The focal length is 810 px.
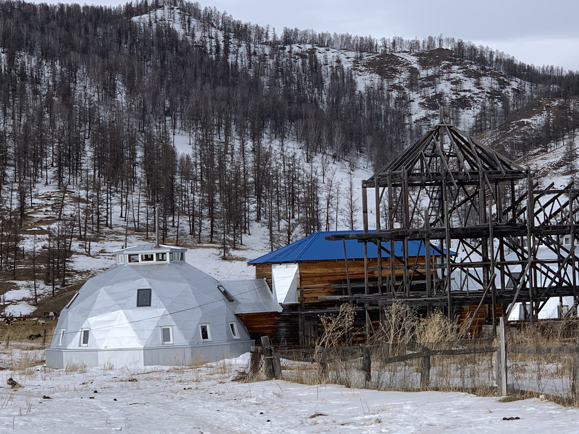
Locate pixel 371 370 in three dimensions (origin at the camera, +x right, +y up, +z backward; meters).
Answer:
(2.14, -4.03, -21.00)

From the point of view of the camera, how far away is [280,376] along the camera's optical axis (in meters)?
24.5

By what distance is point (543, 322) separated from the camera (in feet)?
84.7

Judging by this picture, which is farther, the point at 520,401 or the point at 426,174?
the point at 426,174

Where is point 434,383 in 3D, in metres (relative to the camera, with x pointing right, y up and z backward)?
(3.35, -3.86, -18.46)

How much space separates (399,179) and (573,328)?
15.7 metres

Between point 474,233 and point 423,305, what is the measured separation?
4.01m

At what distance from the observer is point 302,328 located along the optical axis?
151 feet

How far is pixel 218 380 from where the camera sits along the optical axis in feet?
90.2

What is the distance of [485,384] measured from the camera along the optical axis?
53.4ft

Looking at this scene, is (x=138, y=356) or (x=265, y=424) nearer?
(x=265, y=424)

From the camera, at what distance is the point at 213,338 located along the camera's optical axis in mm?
42064

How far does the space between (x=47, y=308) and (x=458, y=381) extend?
55.8 metres

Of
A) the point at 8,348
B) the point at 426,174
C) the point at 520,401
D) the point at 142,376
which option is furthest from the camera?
the point at 8,348

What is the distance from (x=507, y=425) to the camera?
12.1m

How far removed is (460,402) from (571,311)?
19.2 m

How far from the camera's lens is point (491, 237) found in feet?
115

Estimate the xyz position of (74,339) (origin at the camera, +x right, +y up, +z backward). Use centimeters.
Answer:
(-1082, -621, -4193)

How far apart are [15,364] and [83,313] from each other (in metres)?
4.39

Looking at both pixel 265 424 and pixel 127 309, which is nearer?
pixel 265 424

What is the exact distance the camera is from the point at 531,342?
69.9 feet

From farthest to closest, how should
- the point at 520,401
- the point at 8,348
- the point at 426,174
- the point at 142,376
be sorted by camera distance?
the point at 8,348 → the point at 426,174 → the point at 142,376 → the point at 520,401

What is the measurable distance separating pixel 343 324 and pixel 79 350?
1323cm
